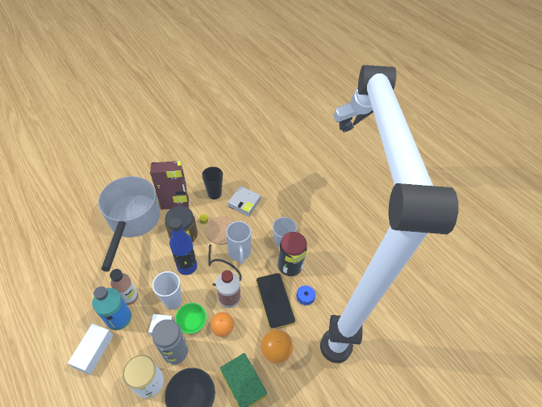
farther object (the spot at [364, 326] | the can at pixel [143, 376]): spot at [364, 326]
real distance the can at pixel [143, 376] to the jar at pixel [292, 253] (millimetres): 463
estimated depth of the jar at pixel [292, 253] (millimetres): 1070
the spot at [74, 349] depth from viewpoint (millimetres): 1026
